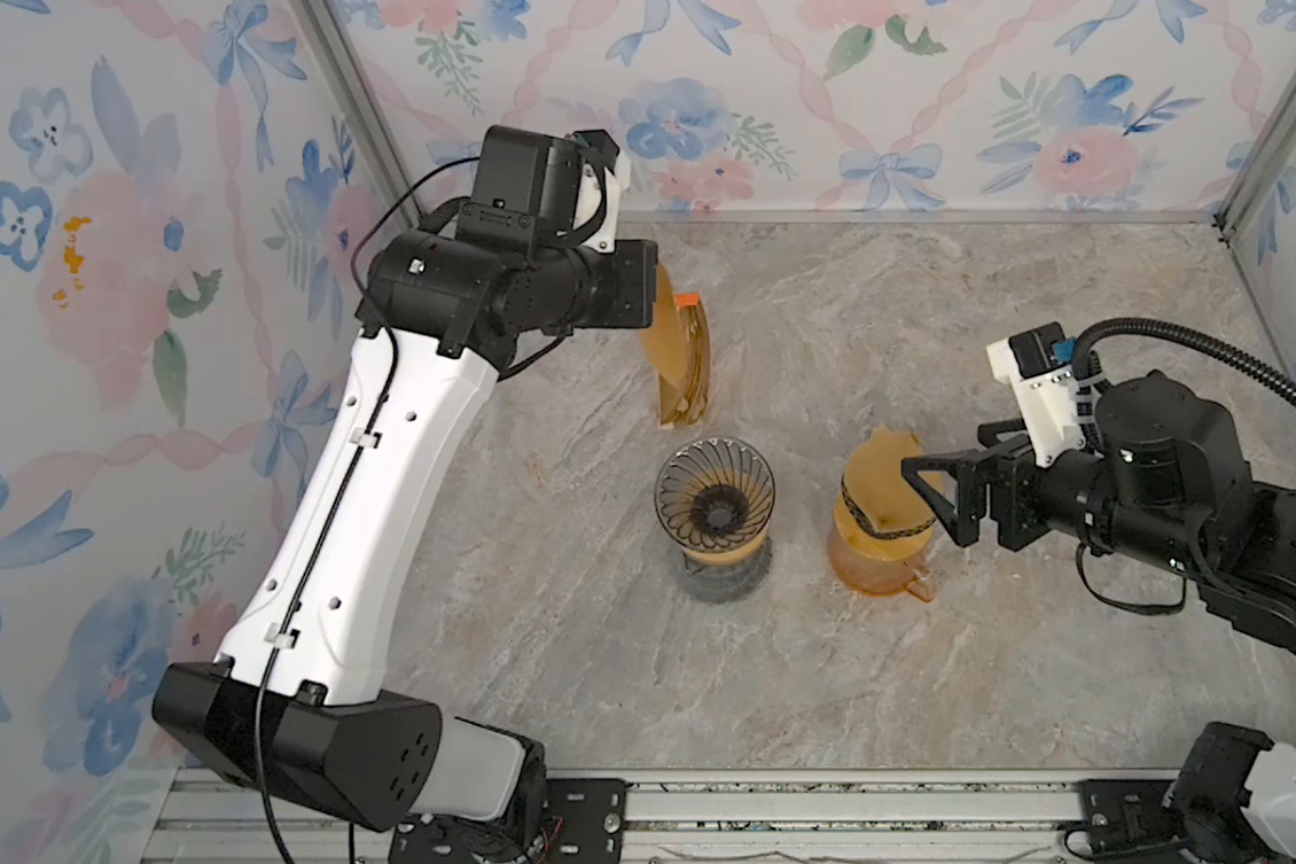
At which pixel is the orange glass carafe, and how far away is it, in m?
(885, 576), 0.906 m
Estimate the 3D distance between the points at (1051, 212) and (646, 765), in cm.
92.6
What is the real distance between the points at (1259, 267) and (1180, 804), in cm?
81.6
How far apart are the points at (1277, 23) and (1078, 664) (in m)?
0.80
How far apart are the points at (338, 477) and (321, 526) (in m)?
0.02
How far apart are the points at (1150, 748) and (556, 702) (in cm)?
56.4
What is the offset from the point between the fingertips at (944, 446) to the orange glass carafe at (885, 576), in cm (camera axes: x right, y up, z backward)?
-1.7, -17.4, -22.6
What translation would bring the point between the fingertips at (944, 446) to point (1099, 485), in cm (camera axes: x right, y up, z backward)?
7.5, -0.5, 12.5
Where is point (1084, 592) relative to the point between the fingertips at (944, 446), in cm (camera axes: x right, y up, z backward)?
7.5, -8.2, 10.0
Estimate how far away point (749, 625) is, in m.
0.87
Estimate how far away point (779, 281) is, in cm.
117.3
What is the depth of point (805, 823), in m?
0.77
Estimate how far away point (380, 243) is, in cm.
121.0
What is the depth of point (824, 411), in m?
1.04
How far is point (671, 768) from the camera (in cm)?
78.9
